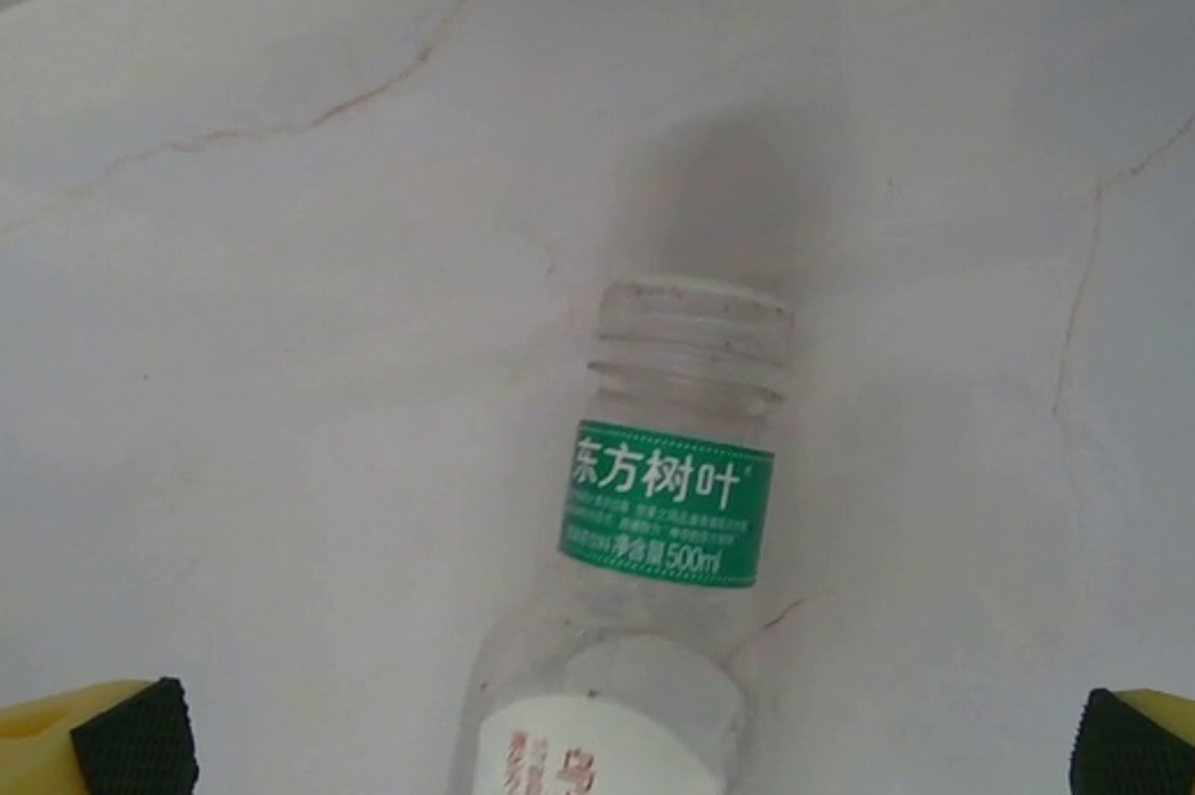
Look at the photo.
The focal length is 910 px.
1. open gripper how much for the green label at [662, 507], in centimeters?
2.6
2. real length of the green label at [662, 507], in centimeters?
3.8
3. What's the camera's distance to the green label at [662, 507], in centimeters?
16.7
